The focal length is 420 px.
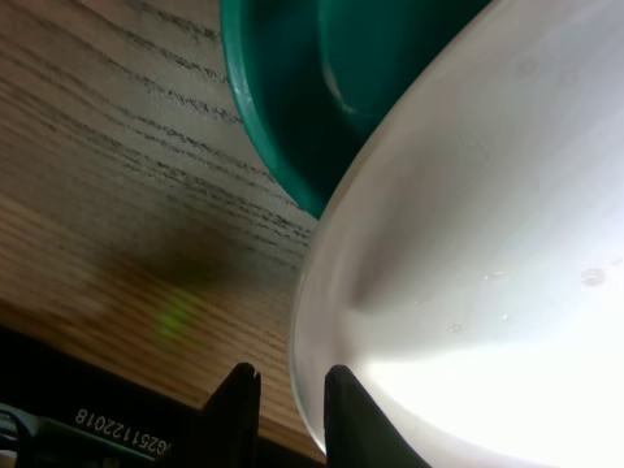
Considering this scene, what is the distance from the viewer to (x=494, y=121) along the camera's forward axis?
2.90 inches

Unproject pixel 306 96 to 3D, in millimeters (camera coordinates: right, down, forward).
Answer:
(-1, -25, 77)

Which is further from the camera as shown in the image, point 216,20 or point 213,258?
point 213,258

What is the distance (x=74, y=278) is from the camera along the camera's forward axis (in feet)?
0.469

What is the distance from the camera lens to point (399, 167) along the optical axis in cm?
7.7

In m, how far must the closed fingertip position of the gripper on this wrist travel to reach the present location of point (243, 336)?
0.061

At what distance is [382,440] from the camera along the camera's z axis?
0.062 m

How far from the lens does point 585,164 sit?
7.8 cm

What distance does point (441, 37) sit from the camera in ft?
0.242

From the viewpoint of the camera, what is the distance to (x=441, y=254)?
8.9 centimetres

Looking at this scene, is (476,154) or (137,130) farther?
(137,130)

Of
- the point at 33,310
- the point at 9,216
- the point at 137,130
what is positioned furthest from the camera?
the point at 33,310

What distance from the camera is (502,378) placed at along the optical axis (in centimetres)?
11.1

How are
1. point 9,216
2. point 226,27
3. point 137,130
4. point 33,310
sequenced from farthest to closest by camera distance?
point 33,310 > point 9,216 > point 137,130 > point 226,27

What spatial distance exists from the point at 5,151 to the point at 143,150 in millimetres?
41

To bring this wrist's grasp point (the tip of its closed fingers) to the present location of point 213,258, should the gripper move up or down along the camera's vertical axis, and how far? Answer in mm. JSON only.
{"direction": "up", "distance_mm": 27}

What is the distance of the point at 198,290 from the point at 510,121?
104 millimetres

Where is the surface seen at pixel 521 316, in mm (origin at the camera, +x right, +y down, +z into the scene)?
(48, 19, 99)

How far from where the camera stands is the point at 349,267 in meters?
0.087

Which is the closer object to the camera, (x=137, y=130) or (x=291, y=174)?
(x=291, y=174)

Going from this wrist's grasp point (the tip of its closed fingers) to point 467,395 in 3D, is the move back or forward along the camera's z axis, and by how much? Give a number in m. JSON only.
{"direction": "forward", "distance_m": 0.020}

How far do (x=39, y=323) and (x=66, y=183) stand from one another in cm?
8.3

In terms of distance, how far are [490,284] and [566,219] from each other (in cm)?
2.0

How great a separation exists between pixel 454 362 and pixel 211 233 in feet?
0.242

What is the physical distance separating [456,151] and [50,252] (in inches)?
5.07

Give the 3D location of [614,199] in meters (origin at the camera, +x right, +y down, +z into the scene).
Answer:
(0.057, -0.006, 0.082)

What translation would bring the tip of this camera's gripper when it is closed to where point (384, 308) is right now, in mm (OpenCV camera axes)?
(22, -17, 1)
